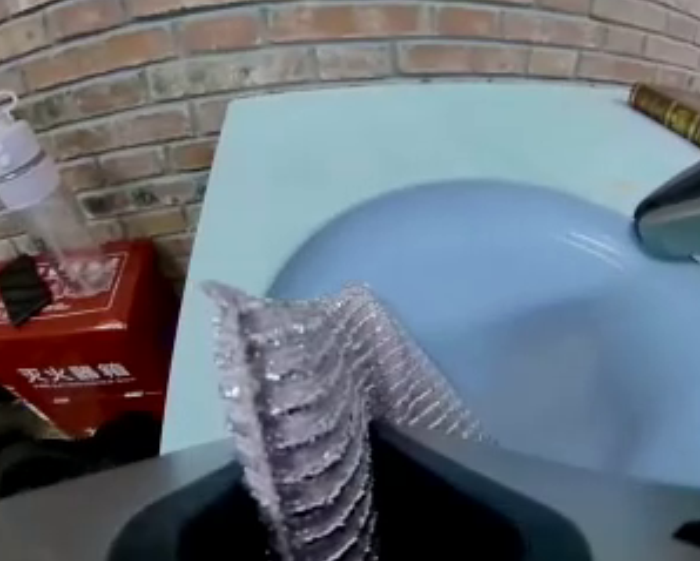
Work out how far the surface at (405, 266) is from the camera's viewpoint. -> Approx. 20.1 cm.
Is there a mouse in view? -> No.
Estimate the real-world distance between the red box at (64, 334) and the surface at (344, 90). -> Approx. 56.1 cm.
